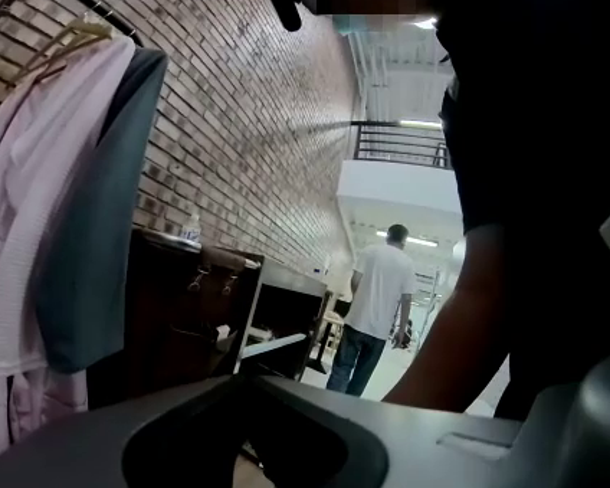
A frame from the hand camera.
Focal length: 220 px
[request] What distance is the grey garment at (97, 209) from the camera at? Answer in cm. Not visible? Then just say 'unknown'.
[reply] 19 cm
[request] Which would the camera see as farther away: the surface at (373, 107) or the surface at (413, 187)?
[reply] the surface at (373, 107)
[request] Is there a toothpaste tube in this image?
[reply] no
